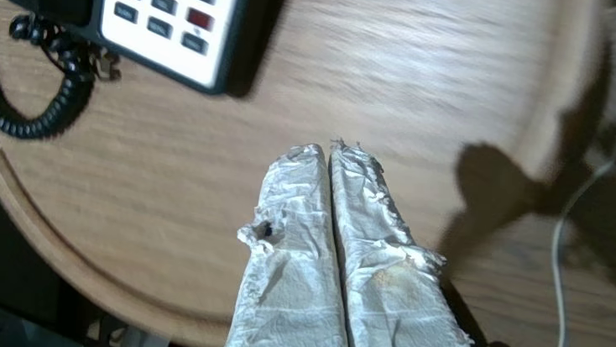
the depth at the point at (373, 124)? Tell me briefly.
28.4 centimeters or so.
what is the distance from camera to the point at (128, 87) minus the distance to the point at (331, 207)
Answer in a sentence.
The point at (128, 87) is 22.6 centimeters farther back.
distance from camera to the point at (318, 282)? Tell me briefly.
8.3 centimeters from the camera.
